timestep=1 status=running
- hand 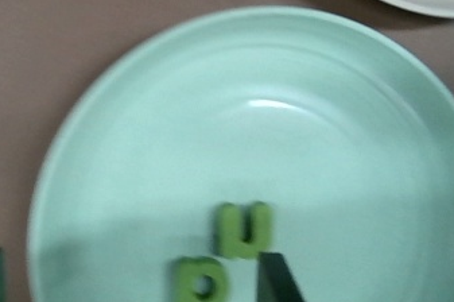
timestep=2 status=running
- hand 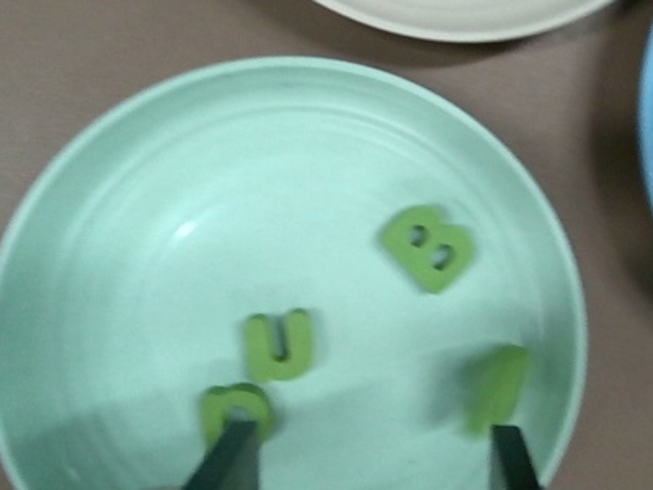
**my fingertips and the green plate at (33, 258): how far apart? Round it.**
13 centimeters

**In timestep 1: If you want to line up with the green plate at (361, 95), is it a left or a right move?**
Right

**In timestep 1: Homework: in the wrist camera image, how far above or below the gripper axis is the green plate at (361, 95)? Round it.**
5 centimeters up

